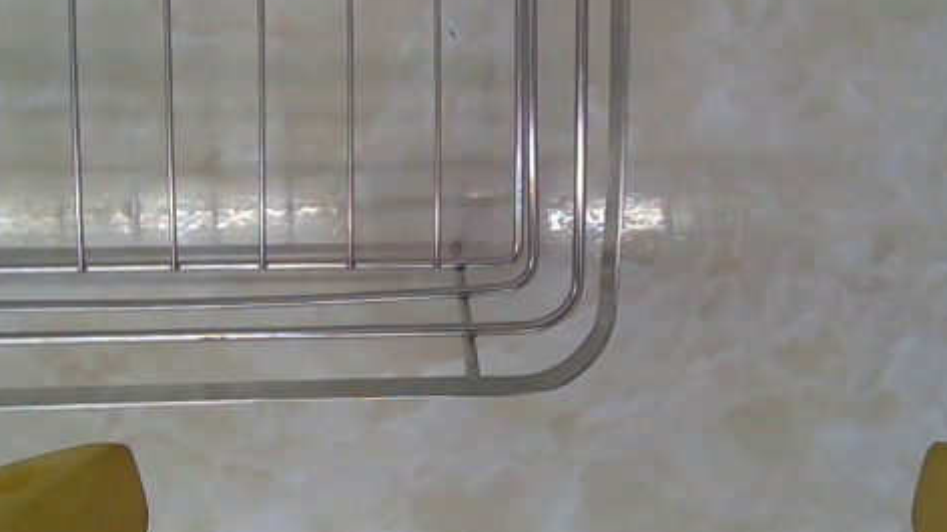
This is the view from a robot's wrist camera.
**how far forward must the claw go to be level with the dish rack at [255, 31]**
~8.5 inches

**State whether the dish rack appears left or right of the gripper.**
left

